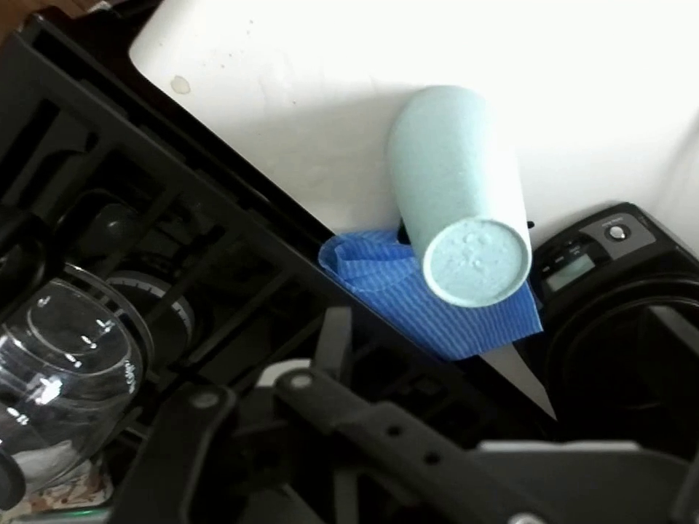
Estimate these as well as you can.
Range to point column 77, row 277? 16.2 inches
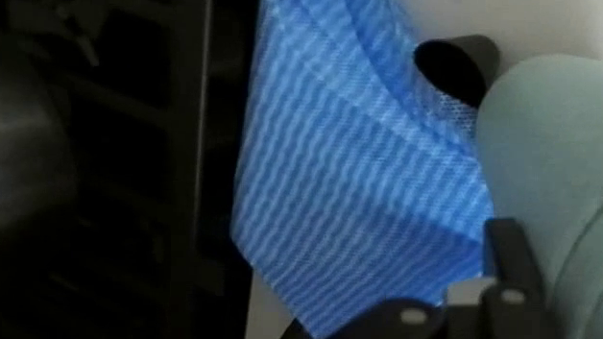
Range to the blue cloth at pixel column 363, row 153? 12.4 inches
